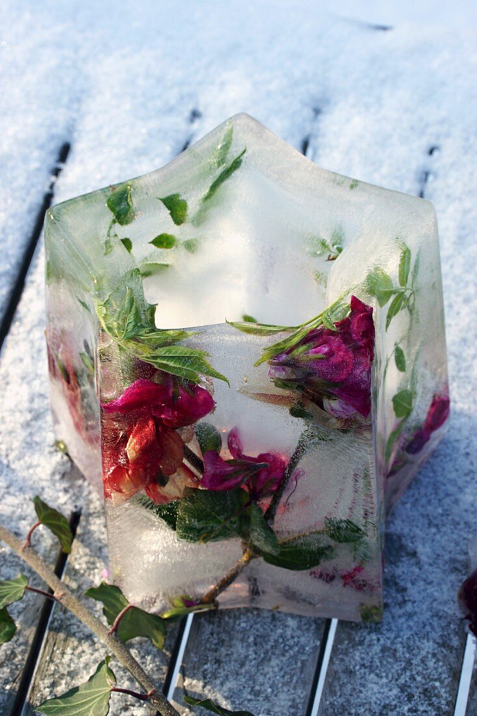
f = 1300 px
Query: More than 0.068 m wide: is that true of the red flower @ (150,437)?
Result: Nope.
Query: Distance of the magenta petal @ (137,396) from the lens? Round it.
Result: Estimated at 0.47 m.
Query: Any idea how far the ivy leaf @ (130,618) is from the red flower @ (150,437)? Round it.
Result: ~0.10 m
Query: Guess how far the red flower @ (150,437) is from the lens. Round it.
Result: The depth is 0.48 m.
